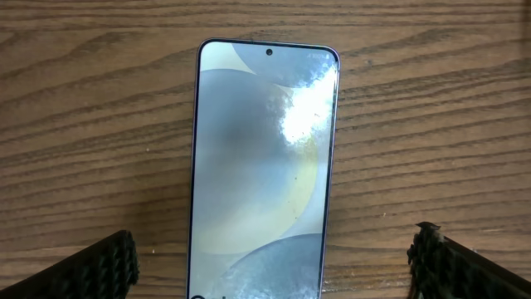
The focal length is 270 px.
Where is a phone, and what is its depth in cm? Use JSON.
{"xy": [264, 120], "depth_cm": 14.1}
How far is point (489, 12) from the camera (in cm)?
15.1
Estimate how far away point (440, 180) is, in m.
0.16
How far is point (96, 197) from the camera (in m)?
0.15
